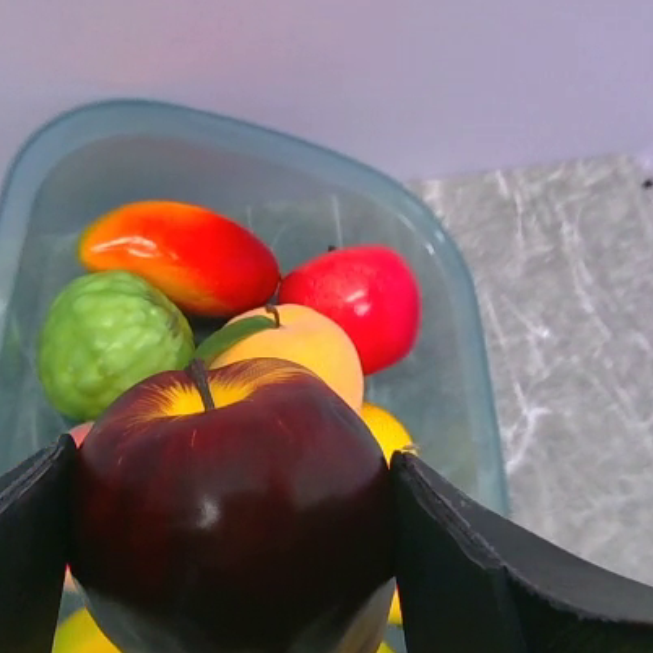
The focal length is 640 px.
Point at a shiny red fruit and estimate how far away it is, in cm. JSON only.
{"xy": [356, 301], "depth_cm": 32.6}
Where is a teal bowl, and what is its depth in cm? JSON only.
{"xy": [8, 237], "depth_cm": 26.3}
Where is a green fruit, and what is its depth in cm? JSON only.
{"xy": [112, 340], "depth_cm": 26.9}
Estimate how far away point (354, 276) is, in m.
0.33
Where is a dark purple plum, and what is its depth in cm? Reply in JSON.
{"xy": [228, 531], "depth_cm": 10.7}
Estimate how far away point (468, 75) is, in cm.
38.9
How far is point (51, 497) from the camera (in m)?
0.12
